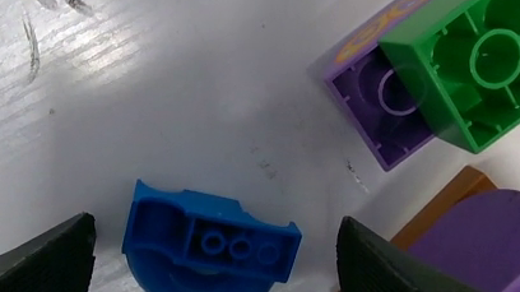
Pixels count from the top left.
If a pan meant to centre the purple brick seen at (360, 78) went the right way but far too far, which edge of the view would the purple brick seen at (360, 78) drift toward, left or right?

left

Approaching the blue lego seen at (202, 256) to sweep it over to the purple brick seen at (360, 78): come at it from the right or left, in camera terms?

left

